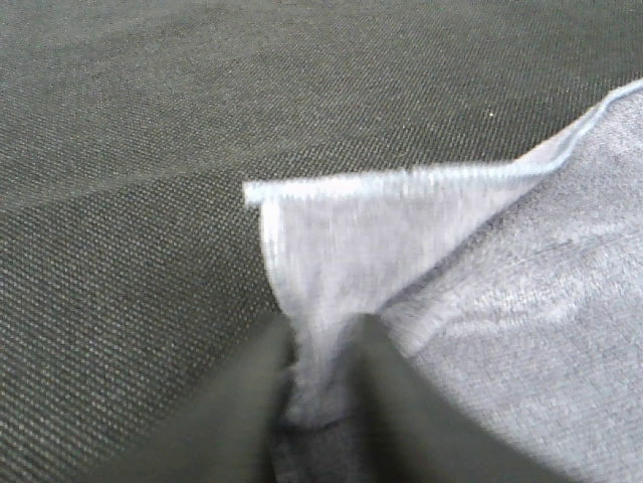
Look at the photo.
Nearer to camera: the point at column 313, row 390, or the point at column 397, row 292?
The point at column 313, row 390
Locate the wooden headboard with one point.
This photo doesn't show any wooden headboard.
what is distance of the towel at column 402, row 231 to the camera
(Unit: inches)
About 5.6 inches
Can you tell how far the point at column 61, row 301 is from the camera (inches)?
About 5.9 inches
